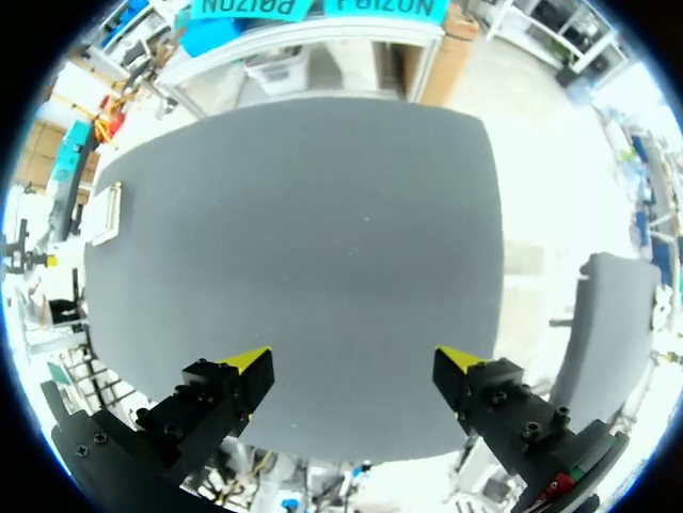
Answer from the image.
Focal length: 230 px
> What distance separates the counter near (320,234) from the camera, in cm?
33.0cm
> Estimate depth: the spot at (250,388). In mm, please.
87mm
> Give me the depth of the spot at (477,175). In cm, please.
32.6cm
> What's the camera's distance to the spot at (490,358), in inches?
12.5in
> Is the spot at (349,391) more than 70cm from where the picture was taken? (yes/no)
no
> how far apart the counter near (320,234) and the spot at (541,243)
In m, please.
1.436m
